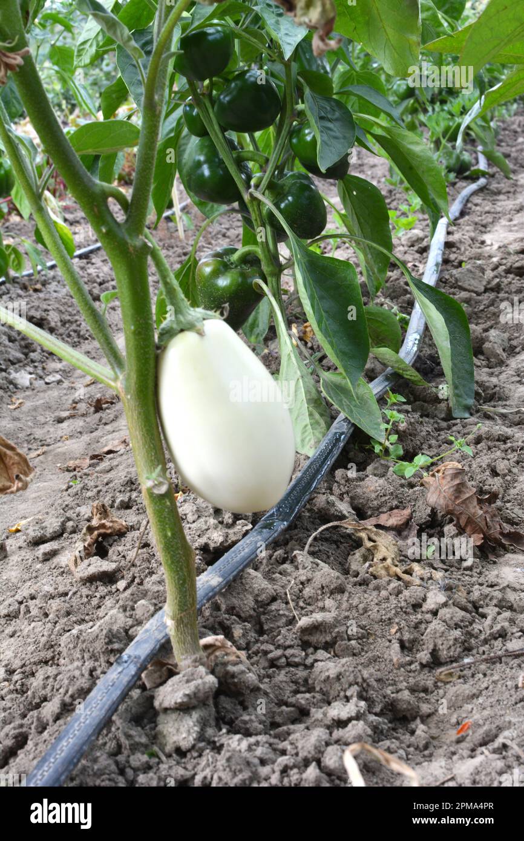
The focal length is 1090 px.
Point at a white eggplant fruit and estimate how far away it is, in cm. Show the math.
Position in the image: (224, 420)
Edge pixels: (189, 330), (259, 510)
Apparent span = √((259 - 189)² + (510 - 330)²) = 193 px
Physical span ≈ 12.0 cm
Distance from the camera = focal length · physical span / apparent span = 1090 · 12.0 / 193 = 67.8 cm
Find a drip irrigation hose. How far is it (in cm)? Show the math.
Position in the image: (234, 556)
Edge pixels: (47, 784), (486, 163)
Apparent span = √((486 - 47)² + (784 - 163)²) = 761 px
Physical span ≈ 58.3 cm
Distance from the camera = focal length · physical span / apparent span = 1090 · 58.3 / 761 = 83.5 cm
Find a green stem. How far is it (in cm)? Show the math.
Position in the image: (155, 458)
Edge pixels: (129, 263), (186, 664)
Apparent span = √((186 - 129)² + (664 - 263)²) = 405 px
Physical span ≈ 25.6 cm
Distance from the camera = focal length · physical span / apparent span = 1090 · 25.6 / 405 = 68.9 cm
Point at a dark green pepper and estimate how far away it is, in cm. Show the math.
Position in the image: (230, 282)
Edge pixels: (222, 248), (239, 328)
Apparent span = √((239 - 222)² + (328 - 248)²) = 82 px
Physical span ≈ 7.7 cm
Distance from the camera = focal length · physical span / apparent span = 1090 · 7.7 / 82 = 102.4 cm
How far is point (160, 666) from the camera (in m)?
0.766
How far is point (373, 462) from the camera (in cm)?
108.0
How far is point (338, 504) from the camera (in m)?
0.996
